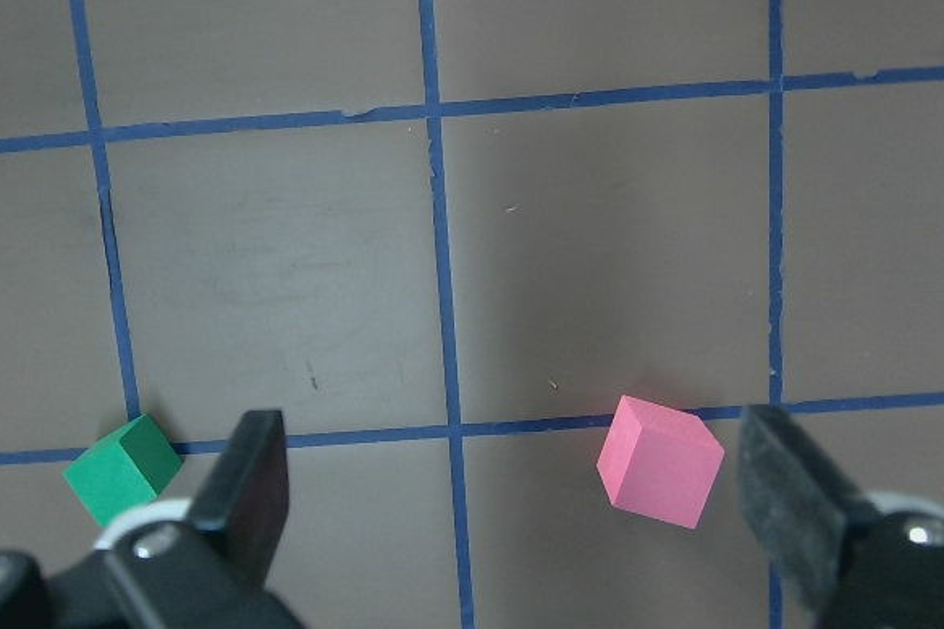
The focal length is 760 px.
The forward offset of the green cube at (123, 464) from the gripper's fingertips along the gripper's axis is 322 millimetres.
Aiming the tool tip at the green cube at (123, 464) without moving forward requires 248 millimetres to the left and 188 millimetres down.
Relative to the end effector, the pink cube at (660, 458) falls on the right.
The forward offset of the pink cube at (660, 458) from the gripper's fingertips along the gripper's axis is 311 millimetres.
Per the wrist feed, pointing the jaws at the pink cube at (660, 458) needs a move down.
